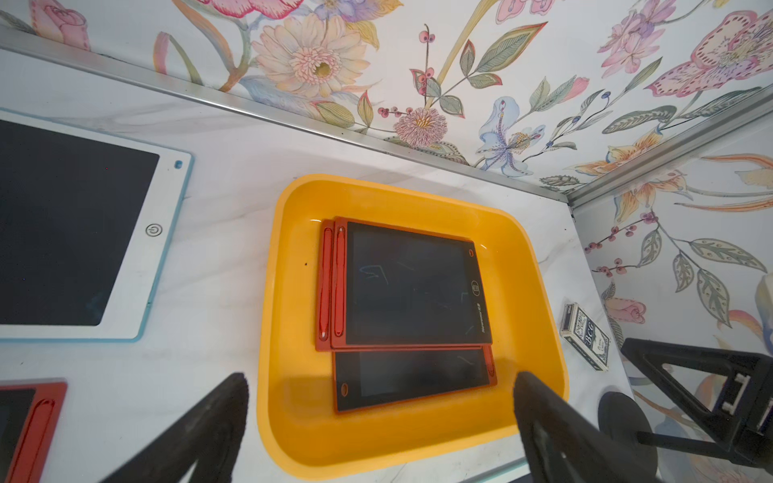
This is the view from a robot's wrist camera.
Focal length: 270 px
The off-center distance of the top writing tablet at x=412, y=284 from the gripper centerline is 3.7 cm right.
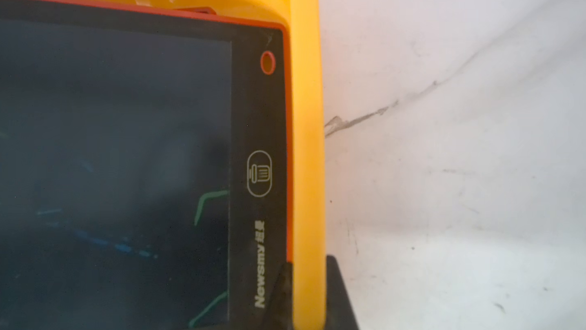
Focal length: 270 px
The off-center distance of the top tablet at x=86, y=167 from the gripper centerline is 7.7 cm left.
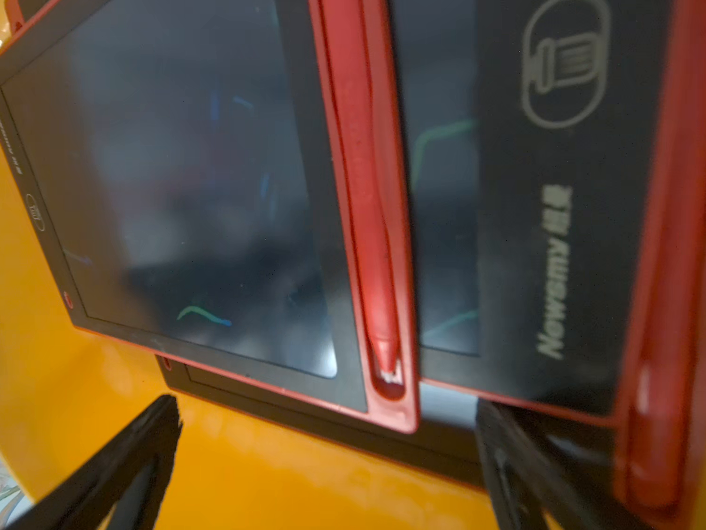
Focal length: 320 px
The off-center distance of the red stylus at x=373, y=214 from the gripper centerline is 1.1 cm right.
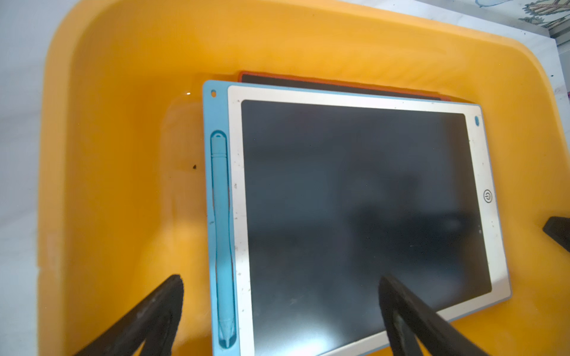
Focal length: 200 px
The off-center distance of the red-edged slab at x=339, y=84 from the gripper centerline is 5.0 cm right.
